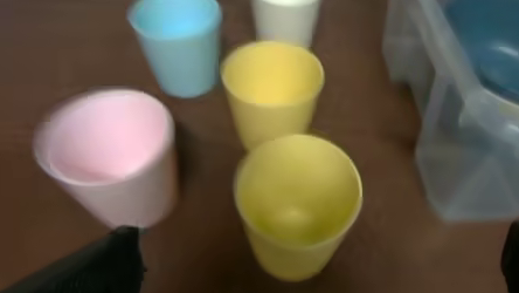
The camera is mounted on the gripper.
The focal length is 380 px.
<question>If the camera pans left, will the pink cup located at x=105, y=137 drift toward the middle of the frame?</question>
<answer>yes</answer>
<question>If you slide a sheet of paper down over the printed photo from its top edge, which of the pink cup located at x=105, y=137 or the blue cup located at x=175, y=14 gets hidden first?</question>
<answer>the blue cup</answer>
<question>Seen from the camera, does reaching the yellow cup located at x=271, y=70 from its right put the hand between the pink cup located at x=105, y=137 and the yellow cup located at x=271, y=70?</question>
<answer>no</answer>
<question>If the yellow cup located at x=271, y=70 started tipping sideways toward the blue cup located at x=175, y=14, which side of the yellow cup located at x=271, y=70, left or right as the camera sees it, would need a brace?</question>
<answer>left</answer>
